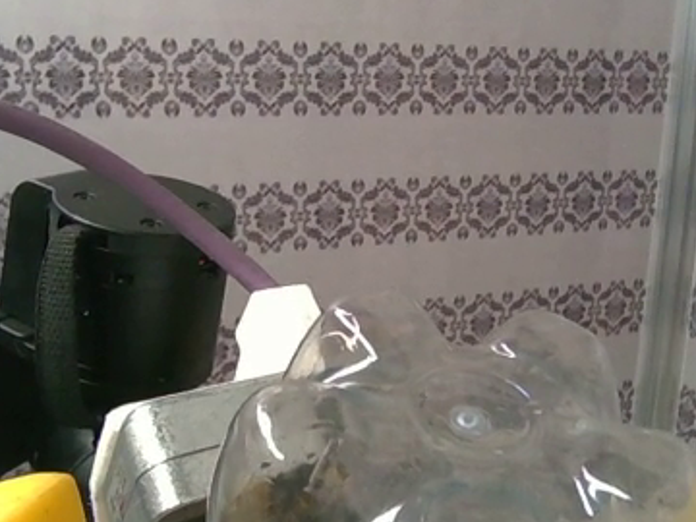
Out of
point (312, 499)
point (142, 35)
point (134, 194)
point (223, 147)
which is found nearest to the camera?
point (312, 499)

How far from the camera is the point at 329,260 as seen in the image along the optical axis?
0.779 meters

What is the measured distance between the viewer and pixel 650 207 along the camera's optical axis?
2.880ft

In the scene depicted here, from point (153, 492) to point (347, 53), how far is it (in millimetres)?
625

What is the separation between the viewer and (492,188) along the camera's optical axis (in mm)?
811

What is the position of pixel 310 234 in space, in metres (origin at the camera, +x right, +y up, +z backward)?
(-0.037, 0.027, -0.765)

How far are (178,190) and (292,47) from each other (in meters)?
0.486

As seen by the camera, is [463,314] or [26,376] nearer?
[26,376]

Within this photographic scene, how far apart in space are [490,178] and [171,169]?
1.083ft

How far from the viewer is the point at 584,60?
0.800m

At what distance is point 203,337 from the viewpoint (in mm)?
245

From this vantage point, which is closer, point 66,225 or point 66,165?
point 66,225

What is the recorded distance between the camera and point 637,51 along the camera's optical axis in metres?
0.815

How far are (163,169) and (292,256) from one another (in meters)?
0.152

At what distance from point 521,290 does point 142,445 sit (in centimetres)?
74.2

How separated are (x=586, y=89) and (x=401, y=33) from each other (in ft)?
0.738

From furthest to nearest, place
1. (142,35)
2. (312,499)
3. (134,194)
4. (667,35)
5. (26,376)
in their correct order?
(667,35) > (142,35) > (26,376) > (134,194) > (312,499)

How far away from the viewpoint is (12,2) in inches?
24.95

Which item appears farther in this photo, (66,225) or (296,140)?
(296,140)

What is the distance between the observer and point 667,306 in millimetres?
903

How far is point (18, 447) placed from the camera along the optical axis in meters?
0.280

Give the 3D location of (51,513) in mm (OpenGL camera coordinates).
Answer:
(-34, -29, -89)

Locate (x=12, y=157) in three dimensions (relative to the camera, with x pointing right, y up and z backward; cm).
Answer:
(-29.0, 9.0, -66.9)
